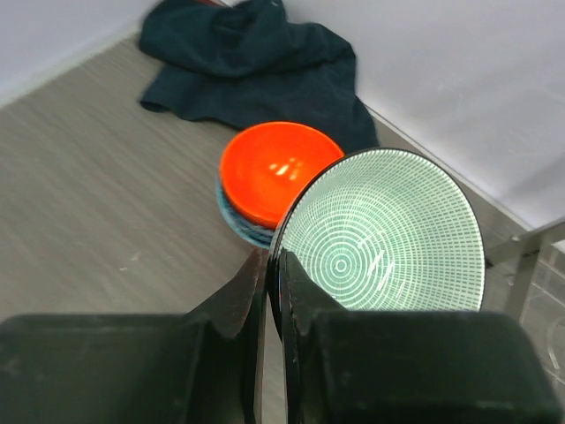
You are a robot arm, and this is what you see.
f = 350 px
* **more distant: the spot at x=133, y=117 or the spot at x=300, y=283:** The spot at x=133, y=117
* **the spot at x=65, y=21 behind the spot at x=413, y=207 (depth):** 10 in
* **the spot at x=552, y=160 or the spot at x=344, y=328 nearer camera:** The spot at x=344, y=328
